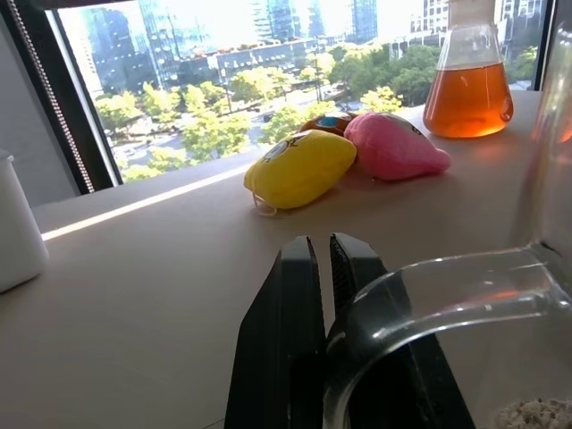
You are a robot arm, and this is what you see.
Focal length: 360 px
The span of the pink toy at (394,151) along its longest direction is 0.076 metres.
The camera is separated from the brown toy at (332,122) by 0.352 metres.
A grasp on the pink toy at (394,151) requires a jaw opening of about 0.053 metres.
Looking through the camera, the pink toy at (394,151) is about 0.298 metres away.
